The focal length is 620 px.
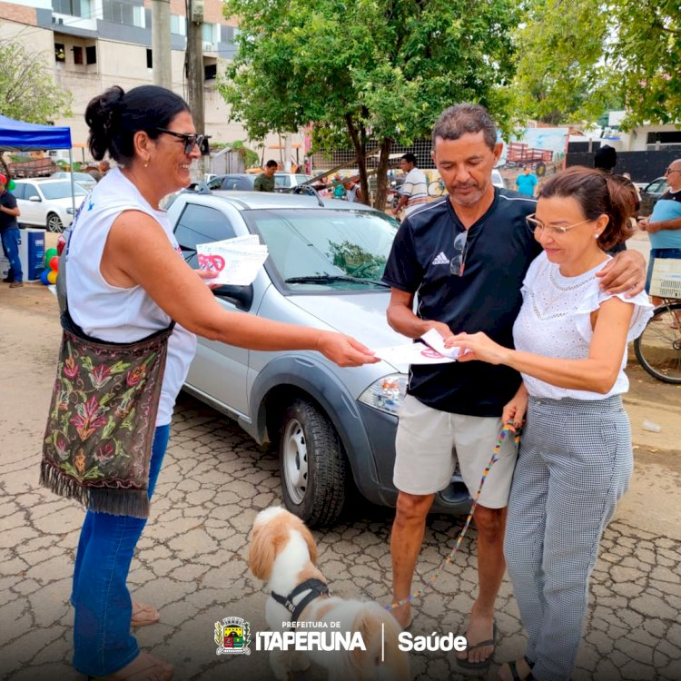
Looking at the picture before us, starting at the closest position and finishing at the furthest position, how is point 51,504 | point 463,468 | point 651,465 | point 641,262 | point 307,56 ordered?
point 641,262 < point 463,468 < point 51,504 < point 651,465 < point 307,56

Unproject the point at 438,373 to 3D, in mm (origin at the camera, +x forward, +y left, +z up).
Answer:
(2354, -370, -126)

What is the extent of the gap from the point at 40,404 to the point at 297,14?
5.70m

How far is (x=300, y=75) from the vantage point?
8211 mm

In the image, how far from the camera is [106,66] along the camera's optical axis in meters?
42.3

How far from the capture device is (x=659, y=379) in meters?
6.32

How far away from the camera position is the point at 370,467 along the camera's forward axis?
2.99m

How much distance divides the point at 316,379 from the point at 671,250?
4.90 m

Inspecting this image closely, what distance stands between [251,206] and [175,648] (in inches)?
112

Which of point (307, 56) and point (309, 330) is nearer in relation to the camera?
point (309, 330)

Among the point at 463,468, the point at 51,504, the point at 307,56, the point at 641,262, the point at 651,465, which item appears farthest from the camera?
the point at 307,56

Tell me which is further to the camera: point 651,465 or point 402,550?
point 651,465

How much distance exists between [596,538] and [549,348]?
66 cm

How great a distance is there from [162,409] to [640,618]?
2.31m

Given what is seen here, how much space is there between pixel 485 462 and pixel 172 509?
2.09 meters

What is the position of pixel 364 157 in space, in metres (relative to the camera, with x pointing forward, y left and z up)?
(9.30, -0.36, 2.74)

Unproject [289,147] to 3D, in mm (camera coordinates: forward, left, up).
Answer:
(33844, 2794, 10509)

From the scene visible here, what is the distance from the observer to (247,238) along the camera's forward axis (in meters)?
2.85

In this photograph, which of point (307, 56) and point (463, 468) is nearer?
point (463, 468)

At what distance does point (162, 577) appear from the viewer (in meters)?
3.03

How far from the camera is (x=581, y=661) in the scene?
2.54m

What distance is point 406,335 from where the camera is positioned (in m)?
2.51

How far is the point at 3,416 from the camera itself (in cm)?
507
